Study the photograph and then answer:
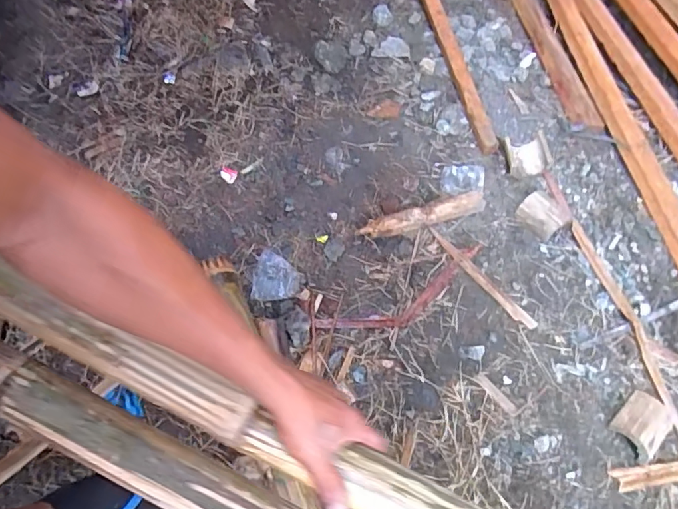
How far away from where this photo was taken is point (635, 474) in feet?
2.980

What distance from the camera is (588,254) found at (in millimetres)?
1144

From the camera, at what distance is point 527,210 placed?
117.3cm

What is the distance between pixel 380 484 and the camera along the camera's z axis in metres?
0.464

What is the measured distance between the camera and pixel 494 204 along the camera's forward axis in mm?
1224

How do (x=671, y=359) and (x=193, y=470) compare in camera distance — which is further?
(x=671, y=359)

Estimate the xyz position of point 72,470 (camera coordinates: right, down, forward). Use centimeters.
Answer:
(-52.1, 42.2, 96.9)

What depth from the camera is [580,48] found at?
1.310 m

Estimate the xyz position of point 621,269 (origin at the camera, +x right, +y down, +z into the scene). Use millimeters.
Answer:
(640, 34, 1121)

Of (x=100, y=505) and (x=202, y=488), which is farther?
(x=100, y=505)

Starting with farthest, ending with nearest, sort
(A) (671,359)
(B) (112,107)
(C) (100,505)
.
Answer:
(B) (112,107) > (A) (671,359) > (C) (100,505)

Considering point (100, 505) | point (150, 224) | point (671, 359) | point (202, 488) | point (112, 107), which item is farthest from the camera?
point (112, 107)

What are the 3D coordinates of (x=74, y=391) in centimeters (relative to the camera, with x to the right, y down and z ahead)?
(-28.5, 14.7, 53.3)

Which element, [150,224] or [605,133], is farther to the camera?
[605,133]

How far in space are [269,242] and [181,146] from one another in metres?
0.360

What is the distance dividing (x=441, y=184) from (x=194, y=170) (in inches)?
24.39

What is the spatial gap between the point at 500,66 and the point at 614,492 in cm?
109.3

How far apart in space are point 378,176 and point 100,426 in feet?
2.935

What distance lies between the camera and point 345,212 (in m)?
1.209

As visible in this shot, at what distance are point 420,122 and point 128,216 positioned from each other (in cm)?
110.1

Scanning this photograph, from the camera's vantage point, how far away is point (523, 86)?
1.345 metres

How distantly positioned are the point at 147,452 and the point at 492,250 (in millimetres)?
882

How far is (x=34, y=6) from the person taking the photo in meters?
1.501
